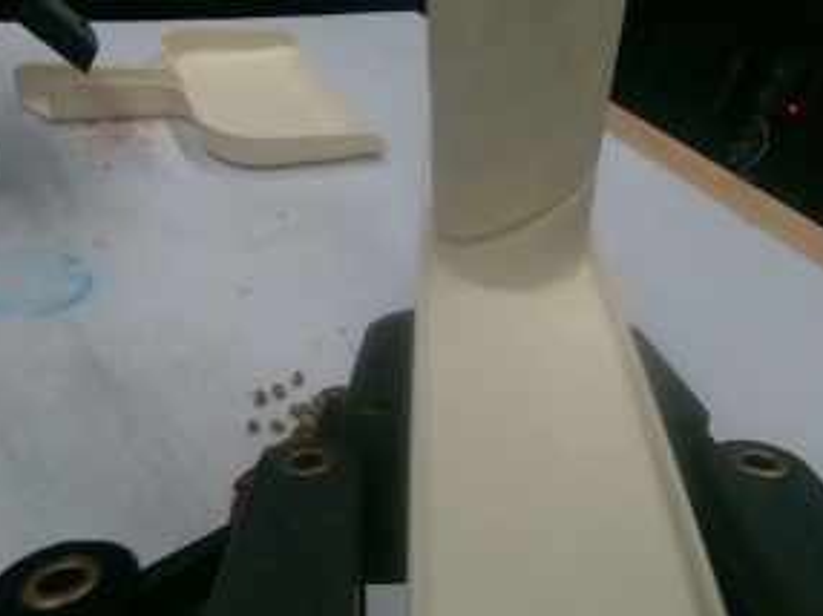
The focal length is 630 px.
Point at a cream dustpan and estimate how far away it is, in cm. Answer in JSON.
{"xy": [234, 82], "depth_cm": 41.9}
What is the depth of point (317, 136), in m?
0.35
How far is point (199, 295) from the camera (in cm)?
26.5
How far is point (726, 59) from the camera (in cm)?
157.1
